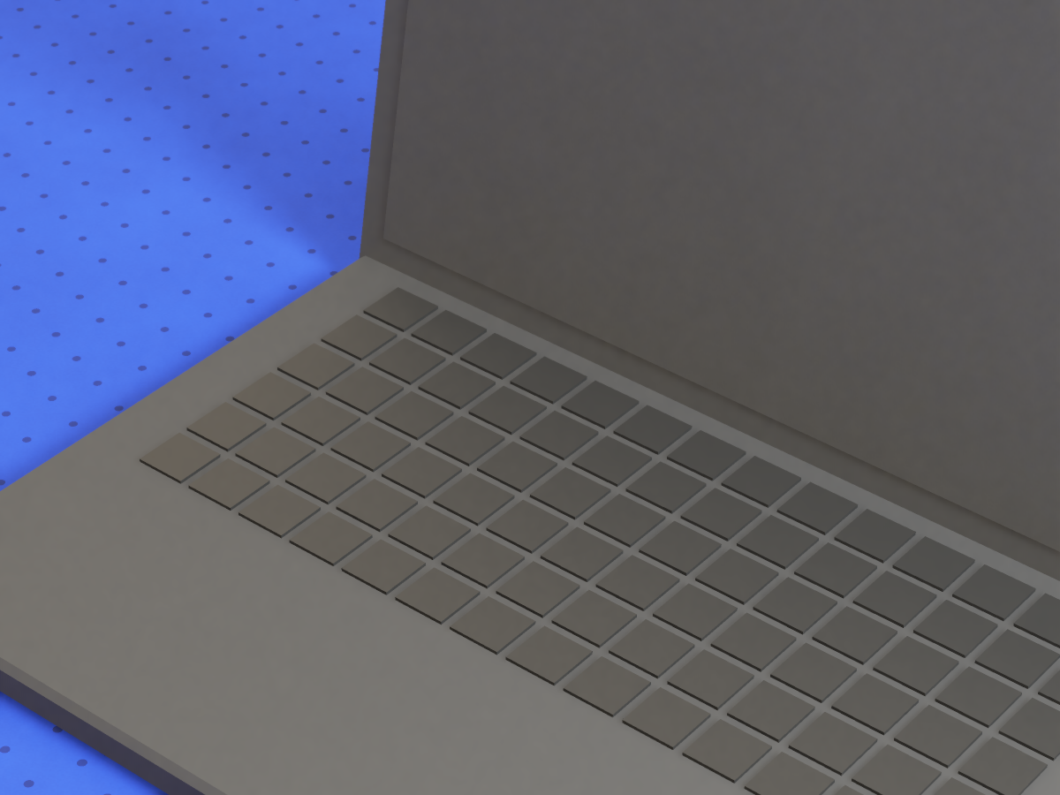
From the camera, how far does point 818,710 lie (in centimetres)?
77.5

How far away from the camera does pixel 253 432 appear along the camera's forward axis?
0.867 metres

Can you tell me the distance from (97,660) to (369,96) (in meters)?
0.311

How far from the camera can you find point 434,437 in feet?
2.837

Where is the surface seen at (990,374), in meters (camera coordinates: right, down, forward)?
(0.122, -0.006, 0.809)

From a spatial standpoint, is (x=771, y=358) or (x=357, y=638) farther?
(x=771, y=358)

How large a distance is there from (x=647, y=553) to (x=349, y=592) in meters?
0.082

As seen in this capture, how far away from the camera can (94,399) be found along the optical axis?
2.954 ft

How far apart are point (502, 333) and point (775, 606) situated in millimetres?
146

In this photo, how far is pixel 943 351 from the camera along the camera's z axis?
0.816m

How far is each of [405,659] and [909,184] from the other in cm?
18.3

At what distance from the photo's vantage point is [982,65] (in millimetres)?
781

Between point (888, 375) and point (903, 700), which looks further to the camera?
point (888, 375)

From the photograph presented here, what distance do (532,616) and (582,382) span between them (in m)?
0.106

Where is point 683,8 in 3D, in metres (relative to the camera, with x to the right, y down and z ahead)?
(0.042, -0.107, 0.835)

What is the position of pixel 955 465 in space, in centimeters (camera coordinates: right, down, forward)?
(11.5, 1.9, 82.6)

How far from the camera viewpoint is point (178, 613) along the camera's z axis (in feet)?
2.637

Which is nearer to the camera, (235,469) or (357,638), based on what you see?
(357,638)

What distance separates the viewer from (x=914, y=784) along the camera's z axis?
0.752m

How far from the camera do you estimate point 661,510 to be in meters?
0.840

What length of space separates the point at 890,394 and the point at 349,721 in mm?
177
